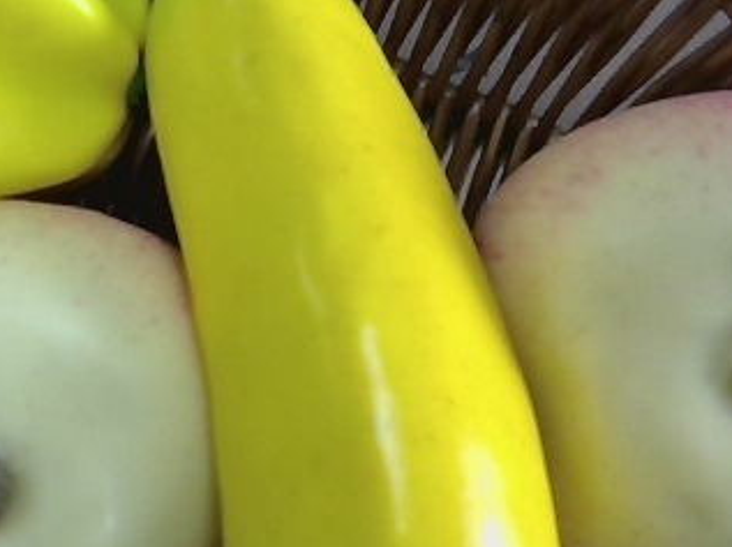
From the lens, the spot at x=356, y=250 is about 13.1 cm away.
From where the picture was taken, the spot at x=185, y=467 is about 13.8 cm away.
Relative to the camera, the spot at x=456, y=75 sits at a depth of 21.4 cm.
